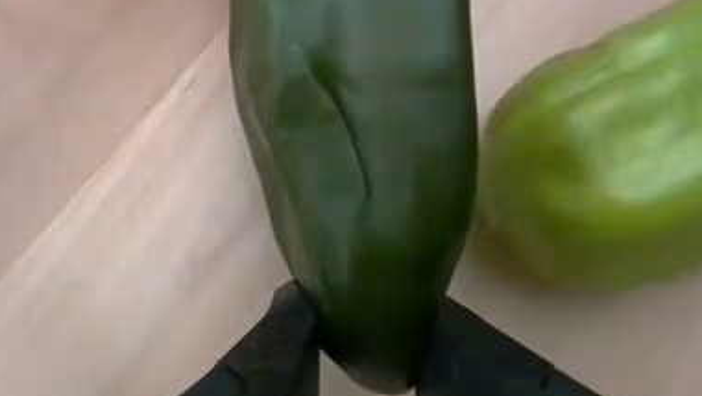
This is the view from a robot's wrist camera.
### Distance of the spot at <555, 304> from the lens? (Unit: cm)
14.6 centimeters

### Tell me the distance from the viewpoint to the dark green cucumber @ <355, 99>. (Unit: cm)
7.6 centimeters

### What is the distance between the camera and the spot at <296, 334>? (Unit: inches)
3.3 inches

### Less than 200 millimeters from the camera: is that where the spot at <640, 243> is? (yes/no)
yes

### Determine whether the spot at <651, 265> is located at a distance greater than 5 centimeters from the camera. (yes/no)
yes

